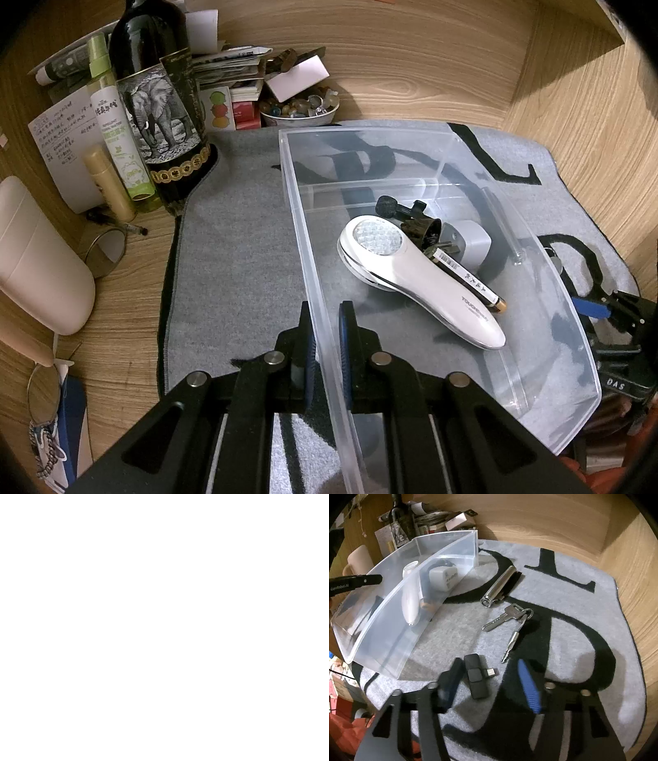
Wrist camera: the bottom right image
i need the depth for the silver metal cylinder near column 498, row 586
Measure in millimeters. Leave out the unit.
178
i need the depth for the small black rectangular USB dongle near column 476, row 675
Measure in millimeters. Leave out the unit.
111
i need the depth for the spot at pixel column 464, row 568
Measure in millimeters. Leave out the unit.
204
i need the depth for the spot at pixel column 408, row 578
Measure in millimeters. Leave out the unit.
95
